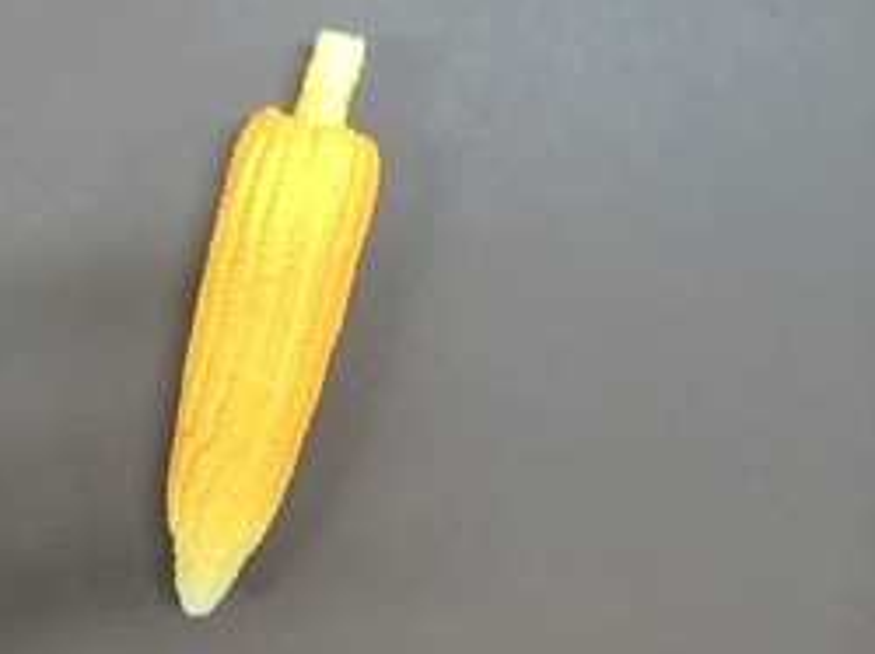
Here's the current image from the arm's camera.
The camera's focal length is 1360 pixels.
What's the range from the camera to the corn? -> 44.9 cm.
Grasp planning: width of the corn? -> 4.8 cm.
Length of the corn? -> 21.0 cm.
